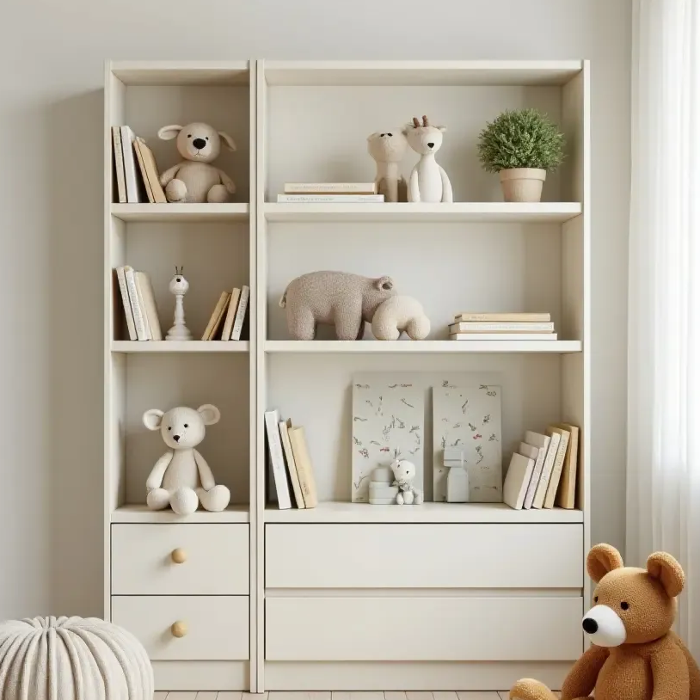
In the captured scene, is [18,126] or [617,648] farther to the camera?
[18,126]

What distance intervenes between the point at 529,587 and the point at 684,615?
1.45ft

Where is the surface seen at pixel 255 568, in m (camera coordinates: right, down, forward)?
(-0.28, 0.64, 2.95)

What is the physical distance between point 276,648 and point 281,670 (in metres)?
0.08

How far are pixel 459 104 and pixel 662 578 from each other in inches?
64.2

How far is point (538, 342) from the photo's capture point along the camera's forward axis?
2.98 meters

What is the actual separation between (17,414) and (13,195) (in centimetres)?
70

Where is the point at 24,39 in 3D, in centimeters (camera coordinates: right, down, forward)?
(-104, -99, 324)

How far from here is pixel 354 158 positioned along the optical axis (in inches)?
128

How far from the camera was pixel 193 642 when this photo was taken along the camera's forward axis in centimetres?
295

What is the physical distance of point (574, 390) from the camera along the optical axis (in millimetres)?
3110

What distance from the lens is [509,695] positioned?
2726 mm

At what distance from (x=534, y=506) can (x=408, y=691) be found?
66 centimetres

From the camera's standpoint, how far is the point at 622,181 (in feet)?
10.8

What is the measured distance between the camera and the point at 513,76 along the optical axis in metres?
3.13

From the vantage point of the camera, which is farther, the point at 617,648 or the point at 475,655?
the point at 475,655

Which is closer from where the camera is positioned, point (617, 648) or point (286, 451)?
point (617, 648)

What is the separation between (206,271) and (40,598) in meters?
1.18

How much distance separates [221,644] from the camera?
9.67 feet

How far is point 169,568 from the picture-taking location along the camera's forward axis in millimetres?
2953

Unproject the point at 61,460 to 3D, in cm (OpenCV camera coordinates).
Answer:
(-92, 35, 322)
